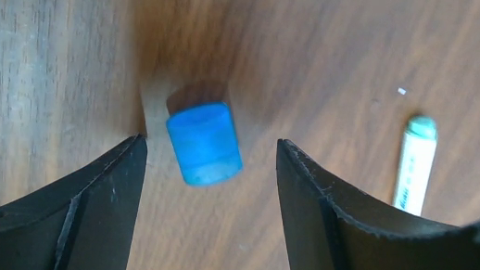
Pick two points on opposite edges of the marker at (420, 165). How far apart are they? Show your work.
Physical size ≈ 1.5 cm
Opposite edges: (401, 162), (431, 167)
Apparent size = √((431 − 401)² + (167 − 162)²) = 30 px
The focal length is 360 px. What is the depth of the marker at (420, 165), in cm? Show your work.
Distance from the camera = focal length × physical size ÷ apparent size = 360 × 1.5 ÷ 30 = 18.0 cm
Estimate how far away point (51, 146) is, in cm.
14.9
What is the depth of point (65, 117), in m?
0.144
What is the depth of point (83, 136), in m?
0.149
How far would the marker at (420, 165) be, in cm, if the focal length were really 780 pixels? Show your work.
Distance from the camera = focal length × physical size ÷ apparent size = 780 × 1.5 ÷ 30 = 39.0 cm
